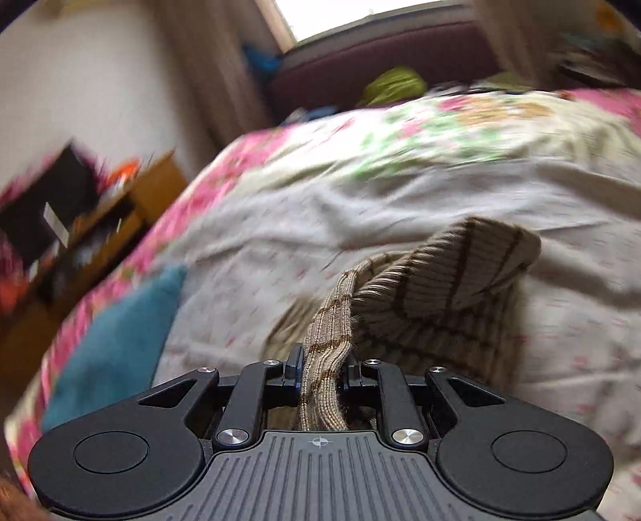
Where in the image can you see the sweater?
(437,297)

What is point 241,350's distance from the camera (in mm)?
322

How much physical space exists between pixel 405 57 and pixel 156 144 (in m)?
1.770

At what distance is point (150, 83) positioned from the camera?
1.556 meters

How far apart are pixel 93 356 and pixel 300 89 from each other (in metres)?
2.107

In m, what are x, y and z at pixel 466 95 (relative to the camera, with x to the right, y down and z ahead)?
(0.485, -0.607, 0.776)

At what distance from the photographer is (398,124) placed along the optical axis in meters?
0.756

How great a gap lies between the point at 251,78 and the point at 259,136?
1083 mm

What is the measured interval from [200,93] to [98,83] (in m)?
0.850

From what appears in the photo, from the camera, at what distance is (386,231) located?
37.6cm

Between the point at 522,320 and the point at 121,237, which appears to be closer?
the point at 522,320

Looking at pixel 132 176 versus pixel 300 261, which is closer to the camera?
pixel 300 261

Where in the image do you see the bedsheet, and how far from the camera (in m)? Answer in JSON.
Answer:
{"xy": [281, 233], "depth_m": 0.467}

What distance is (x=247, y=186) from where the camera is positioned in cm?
67.9

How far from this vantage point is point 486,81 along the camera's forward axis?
1.287 metres

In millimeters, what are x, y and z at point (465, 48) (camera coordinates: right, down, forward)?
(886, -1412, 1276)

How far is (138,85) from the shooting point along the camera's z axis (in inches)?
58.22

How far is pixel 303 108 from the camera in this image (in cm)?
191.5

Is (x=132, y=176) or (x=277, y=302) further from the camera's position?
(x=132, y=176)

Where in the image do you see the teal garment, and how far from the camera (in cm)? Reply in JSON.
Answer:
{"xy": [120, 345], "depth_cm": 33.3}
